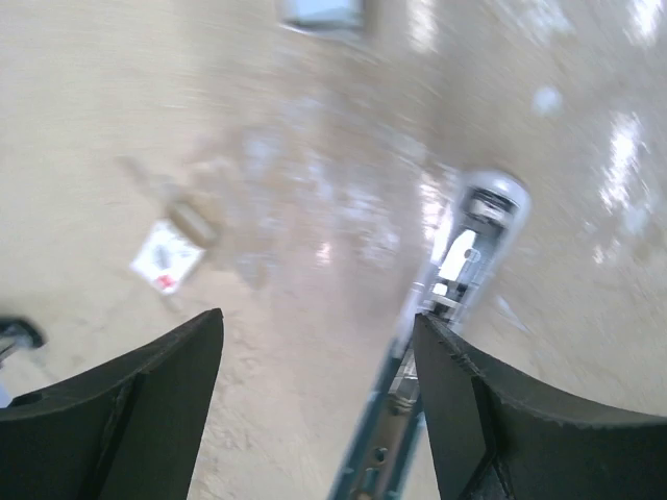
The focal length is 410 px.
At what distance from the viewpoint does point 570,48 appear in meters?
0.141

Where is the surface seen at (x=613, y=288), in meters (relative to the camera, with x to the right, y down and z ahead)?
(0.121, 0.015, 0.177)

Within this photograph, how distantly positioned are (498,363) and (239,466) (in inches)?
14.31

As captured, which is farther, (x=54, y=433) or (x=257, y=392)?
(x=257, y=392)

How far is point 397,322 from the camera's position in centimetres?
23.0

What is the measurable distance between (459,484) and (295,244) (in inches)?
6.13

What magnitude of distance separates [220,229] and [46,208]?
151mm

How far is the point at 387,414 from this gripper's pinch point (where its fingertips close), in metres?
0.070

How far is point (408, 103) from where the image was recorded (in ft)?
0.556

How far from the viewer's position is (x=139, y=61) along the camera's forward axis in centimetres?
20.4

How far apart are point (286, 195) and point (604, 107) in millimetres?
143

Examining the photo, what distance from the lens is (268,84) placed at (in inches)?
7.35

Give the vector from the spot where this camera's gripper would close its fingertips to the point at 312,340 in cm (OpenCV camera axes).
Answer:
(-1.0, 3.1, 11.3)

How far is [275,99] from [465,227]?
0.105 m

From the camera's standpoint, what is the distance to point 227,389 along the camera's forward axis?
1.062 ft

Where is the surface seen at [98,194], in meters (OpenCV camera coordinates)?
(-0.158, -0.039, 0.264)

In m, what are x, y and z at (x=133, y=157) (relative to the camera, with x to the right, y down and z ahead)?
(-0.121, -0.056, 0.238)

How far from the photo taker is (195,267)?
10.47 inches

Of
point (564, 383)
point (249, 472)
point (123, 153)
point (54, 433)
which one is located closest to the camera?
point (54, 433)

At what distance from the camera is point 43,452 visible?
5.6cm

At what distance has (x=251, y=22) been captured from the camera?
175 mm

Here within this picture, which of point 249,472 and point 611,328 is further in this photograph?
point 249,472

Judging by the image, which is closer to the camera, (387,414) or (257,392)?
(387,414)

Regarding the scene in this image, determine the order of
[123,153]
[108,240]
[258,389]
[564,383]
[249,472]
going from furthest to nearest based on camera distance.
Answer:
[249,472], [258,389], [108,240], [123,153], [564,383]

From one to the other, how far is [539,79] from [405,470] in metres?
0.167

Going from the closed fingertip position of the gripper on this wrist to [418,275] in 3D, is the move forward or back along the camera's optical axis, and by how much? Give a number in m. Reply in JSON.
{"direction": "forward", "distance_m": 0.062}

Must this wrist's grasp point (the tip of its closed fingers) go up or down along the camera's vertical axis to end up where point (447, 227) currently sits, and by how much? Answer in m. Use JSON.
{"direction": "up", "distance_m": 0.036}
